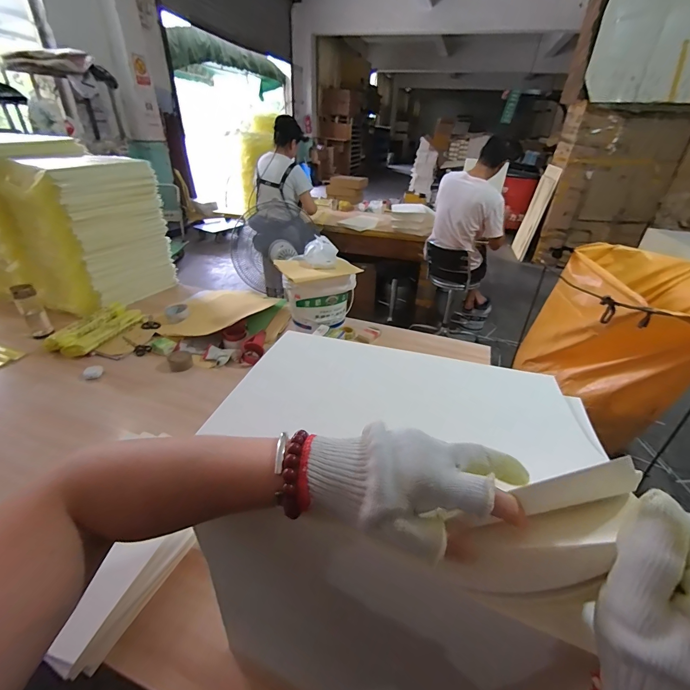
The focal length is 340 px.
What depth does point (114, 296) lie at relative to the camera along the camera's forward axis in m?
1.51

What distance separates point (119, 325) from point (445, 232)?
6.161 feet

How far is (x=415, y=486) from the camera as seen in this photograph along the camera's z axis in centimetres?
22.2

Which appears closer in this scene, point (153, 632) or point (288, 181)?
point (153, 632)

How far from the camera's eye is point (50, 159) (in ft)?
4.47

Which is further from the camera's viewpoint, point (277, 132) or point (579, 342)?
point (277, 132)

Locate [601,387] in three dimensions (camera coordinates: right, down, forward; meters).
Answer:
(1.103, 0.182, 1.459)

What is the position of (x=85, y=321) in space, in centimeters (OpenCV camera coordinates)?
(-96.2, -8.6, 128.9)

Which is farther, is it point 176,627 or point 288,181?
point 288,181

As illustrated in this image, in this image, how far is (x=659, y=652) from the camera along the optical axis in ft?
0.53

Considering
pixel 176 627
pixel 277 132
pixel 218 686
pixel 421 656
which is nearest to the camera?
pixel 421 656

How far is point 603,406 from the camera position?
1.47 m

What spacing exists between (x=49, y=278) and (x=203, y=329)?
61.2 centimetres

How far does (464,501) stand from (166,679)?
0.60 metres

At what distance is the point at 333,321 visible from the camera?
131.7 centimetres

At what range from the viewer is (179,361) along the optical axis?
3.717ft

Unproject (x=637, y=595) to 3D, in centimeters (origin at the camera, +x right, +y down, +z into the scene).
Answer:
(14.9, 12.8, 17.0)

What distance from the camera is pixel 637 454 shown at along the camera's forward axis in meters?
1.63

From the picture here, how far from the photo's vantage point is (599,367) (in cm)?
144.0

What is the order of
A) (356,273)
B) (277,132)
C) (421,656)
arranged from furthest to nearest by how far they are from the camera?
(277,132) → (356,273) → (421,656)

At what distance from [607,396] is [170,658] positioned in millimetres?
1698

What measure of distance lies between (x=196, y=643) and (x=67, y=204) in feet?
4.63

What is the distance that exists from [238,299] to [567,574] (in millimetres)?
1487
